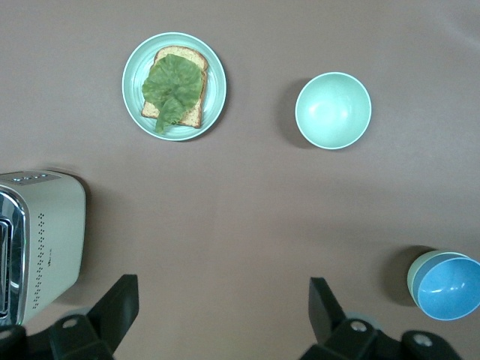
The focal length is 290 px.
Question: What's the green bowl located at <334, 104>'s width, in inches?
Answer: About 5.2 inches across.

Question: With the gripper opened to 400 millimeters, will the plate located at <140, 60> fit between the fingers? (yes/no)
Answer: yes

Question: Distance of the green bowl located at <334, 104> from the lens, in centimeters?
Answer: 55.3 centimeters, roughly.

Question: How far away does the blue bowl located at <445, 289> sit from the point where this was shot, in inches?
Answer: That's 23.1 inches.

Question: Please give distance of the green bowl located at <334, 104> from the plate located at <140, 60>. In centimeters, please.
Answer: About 37.9 centimeters apart.

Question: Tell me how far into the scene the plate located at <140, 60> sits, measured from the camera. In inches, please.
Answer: Close to 21.7 inches.

